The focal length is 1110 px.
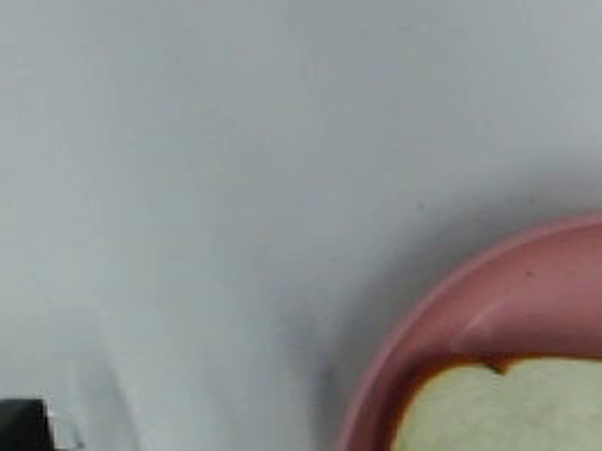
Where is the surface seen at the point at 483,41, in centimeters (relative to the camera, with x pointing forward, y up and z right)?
(38.6, 6.5, 6.4)

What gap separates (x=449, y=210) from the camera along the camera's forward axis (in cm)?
37.6

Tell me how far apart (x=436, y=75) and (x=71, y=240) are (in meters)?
0.14

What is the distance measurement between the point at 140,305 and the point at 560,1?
0.18m

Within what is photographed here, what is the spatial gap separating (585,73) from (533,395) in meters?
0.12

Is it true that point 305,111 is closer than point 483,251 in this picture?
No

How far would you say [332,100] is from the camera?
1.255 feet

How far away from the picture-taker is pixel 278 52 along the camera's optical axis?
1.264ft

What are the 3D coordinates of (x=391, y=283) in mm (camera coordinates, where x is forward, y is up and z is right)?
(372, -19, 30)

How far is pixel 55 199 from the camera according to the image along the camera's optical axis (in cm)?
37.7

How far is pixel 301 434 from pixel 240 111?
11.0cm

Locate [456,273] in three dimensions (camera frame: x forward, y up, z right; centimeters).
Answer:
(34.1, -1.5, 4.8)

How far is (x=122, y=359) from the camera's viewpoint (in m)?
0.37

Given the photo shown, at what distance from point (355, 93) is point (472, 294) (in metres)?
0.08

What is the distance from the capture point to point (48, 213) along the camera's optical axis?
0.38 meters

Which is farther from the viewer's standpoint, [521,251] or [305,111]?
[305,111]

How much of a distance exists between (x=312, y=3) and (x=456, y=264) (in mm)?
105

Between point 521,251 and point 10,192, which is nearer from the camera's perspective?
point 521,251

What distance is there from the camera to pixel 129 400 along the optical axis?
1.202 ft

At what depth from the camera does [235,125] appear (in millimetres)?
381

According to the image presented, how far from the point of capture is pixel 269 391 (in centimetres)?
36.6
